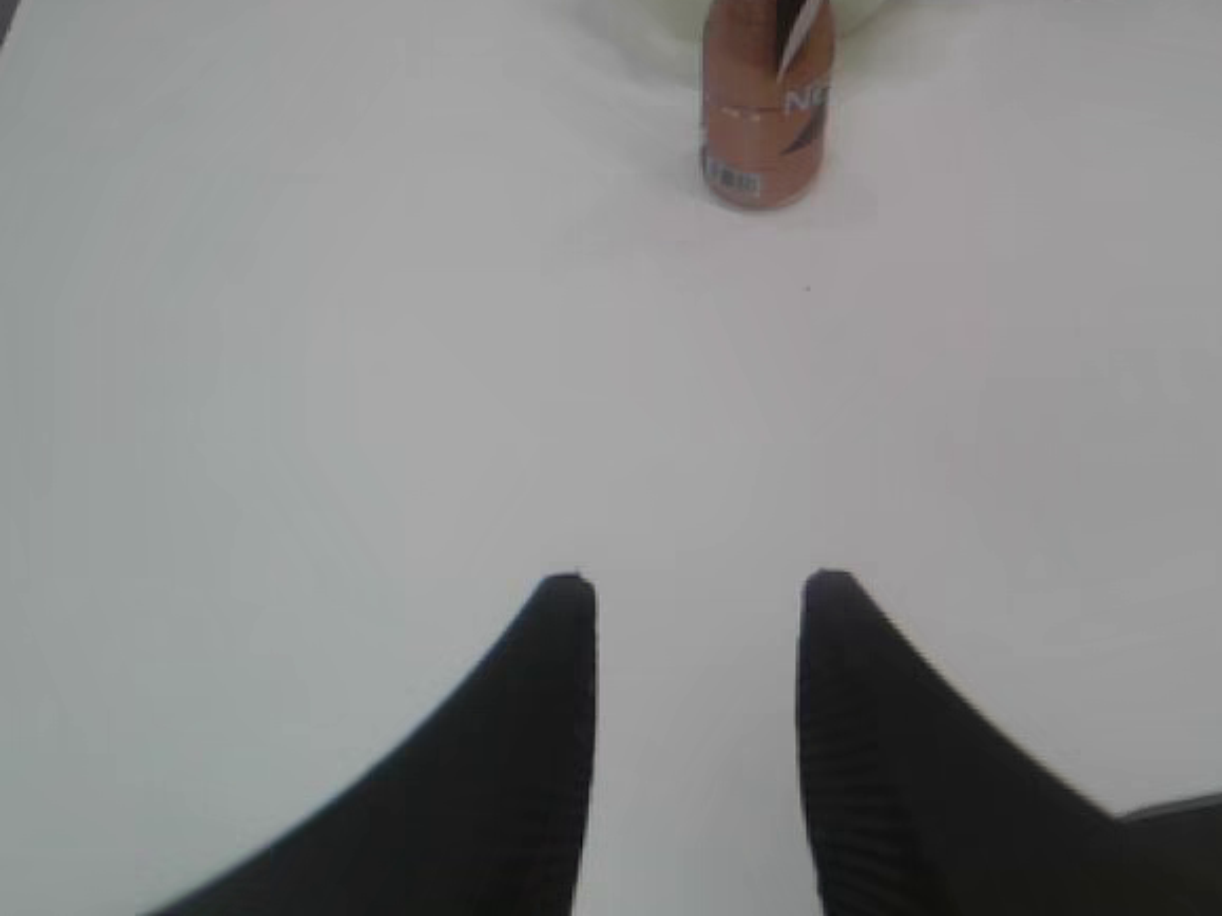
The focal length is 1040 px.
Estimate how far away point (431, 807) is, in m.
0.073
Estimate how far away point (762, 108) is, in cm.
44.4
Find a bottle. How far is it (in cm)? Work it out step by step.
Location: (771, 28)
Edge pixels: (703, 54), (832, 56)
Span in pixels = √((832 − 703)² + (56 − 54)²) = 129 px
Actual span ≈ 5.4 cm
Distance = focal length × actual span / span in pixels = 1040 × 5.4 / 129 = 43.5 cm
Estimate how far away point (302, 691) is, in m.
0.365
